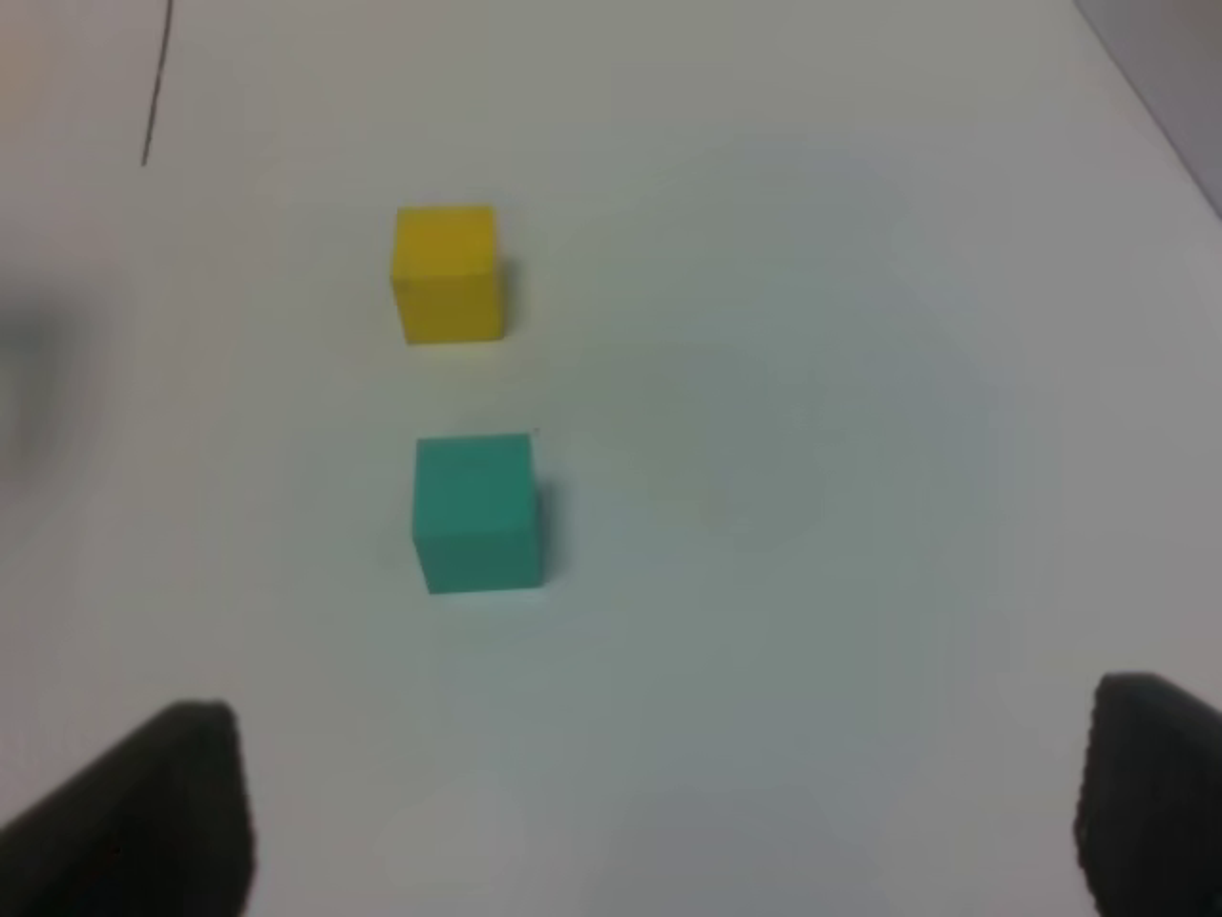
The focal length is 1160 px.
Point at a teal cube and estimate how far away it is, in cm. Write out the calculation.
Position in the image: (474, 511)
Opposite edges: (474, 435), (482, 590)
Apparent size = sqrt((482 - 474)**2 + (590 - 435)**2) = 155 px
Actual size ~ 5.4 cm
Depth = focal length * actual size / apparent size = 1160 * 5.4 / 155 = 40.4 cm
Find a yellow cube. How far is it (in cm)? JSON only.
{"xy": [449, 276], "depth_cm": 44.8}
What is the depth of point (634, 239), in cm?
51.9
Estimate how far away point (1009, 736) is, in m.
0.370
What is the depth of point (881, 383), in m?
0.465
